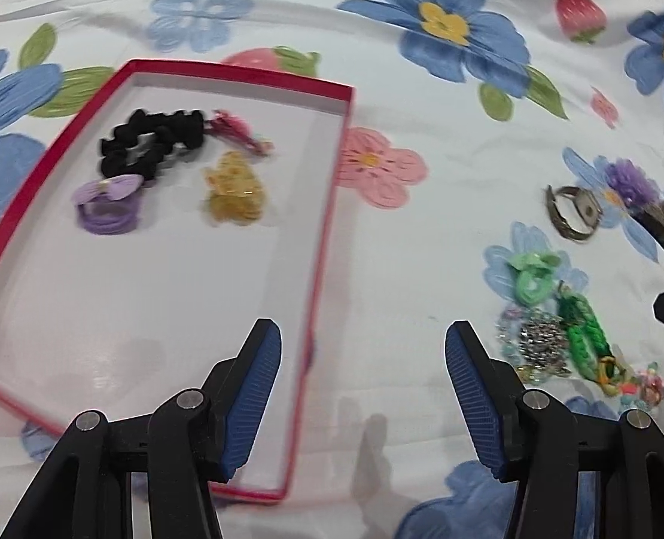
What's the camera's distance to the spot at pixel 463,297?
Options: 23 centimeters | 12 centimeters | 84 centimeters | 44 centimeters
23 centimeters
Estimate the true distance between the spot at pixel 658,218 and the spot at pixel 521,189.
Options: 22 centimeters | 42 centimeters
22 centimeters
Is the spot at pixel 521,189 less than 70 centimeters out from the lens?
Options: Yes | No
Yes
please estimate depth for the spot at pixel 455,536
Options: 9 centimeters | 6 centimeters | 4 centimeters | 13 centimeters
13 centimeters
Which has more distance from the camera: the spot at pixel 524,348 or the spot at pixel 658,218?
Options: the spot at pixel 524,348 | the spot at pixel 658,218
the spot at pixel 658,218
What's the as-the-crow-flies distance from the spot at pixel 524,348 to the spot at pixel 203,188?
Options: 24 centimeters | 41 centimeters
24 centimeters
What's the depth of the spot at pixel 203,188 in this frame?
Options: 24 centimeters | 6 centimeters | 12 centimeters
24 centimeters
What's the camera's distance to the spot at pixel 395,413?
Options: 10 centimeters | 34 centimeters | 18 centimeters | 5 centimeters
18 centimeters
